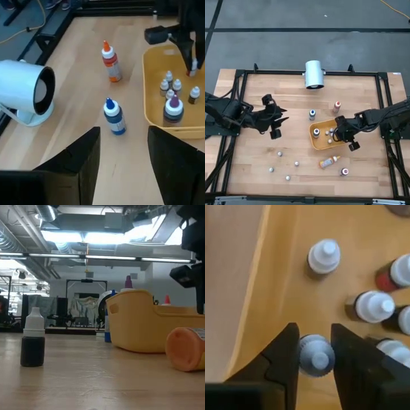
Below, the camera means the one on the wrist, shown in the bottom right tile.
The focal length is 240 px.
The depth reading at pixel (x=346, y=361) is 8.3 centimeters.
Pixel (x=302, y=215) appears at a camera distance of 16.8 centimeters.
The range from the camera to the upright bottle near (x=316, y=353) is 9.3 centimeters.
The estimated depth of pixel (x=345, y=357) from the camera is 8.5 centimeters.
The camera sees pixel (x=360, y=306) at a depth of 14.0 centimeters.
